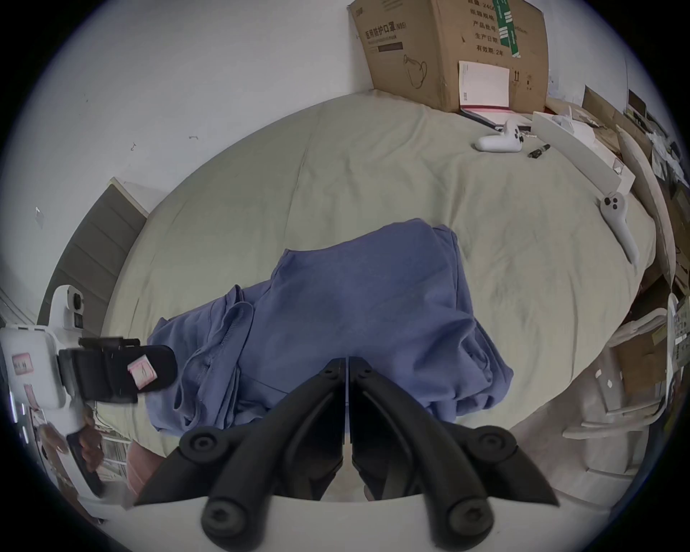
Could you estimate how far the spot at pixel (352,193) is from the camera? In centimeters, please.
roughly 27.8cm
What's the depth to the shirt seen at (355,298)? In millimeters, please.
roughly 173mm
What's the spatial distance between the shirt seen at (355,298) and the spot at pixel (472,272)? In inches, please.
roughly 4.6in
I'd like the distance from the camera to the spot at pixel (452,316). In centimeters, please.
roughly 13.1cm
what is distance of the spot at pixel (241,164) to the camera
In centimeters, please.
roughly 51.8cm
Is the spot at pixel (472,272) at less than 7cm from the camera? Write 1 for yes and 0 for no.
0
